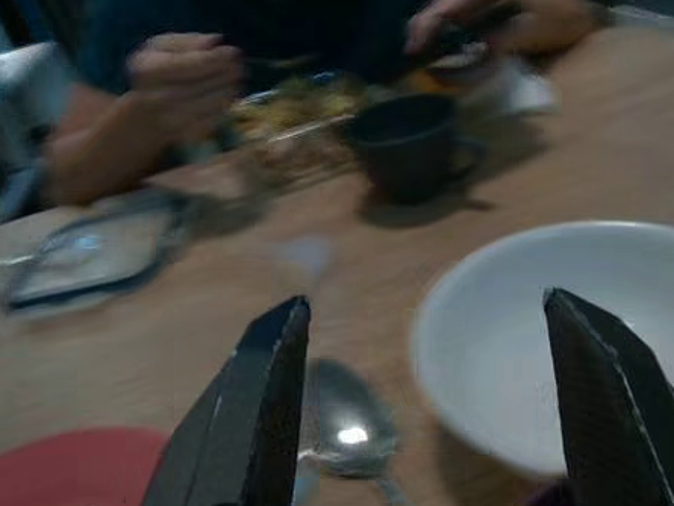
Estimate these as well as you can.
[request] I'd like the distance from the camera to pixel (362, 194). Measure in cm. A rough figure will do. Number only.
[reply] 52
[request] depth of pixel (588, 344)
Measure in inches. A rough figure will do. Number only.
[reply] 3
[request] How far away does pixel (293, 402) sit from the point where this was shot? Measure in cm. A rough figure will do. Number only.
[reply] 9
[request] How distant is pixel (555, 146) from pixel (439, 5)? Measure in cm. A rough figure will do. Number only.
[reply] 17
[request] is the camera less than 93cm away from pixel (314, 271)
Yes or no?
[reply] Yes
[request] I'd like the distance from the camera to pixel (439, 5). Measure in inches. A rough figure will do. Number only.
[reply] 22
